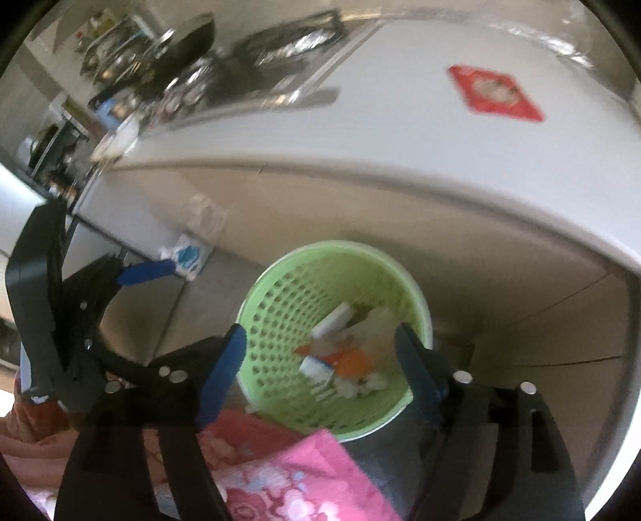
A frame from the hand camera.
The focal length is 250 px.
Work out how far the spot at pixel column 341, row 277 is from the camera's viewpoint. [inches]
16.5in
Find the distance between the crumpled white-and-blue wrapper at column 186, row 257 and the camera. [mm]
1254mm
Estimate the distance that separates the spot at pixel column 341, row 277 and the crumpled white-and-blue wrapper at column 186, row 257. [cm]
115.2cm
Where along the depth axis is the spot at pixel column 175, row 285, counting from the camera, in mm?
1325mm
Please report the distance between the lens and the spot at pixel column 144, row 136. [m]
0.479m
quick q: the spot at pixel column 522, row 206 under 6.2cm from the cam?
no
